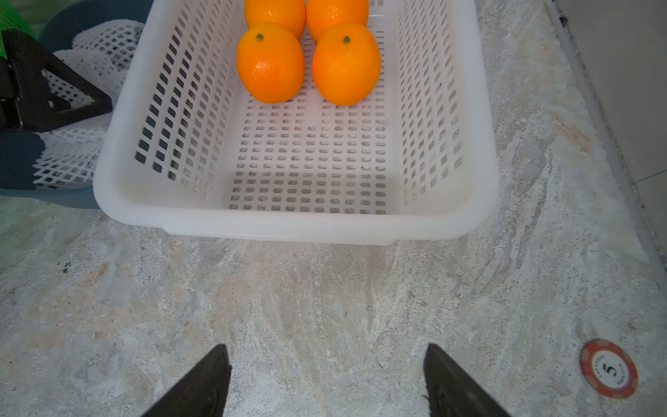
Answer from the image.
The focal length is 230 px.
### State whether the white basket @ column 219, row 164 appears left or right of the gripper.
Hmm, left.

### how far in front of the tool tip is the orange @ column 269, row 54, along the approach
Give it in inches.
8.8 in.

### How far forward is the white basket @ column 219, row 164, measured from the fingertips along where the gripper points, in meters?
0.197 m forward.

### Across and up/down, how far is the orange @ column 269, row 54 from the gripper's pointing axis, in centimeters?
It's 5.8 cm to the left and 12.3 cm up.

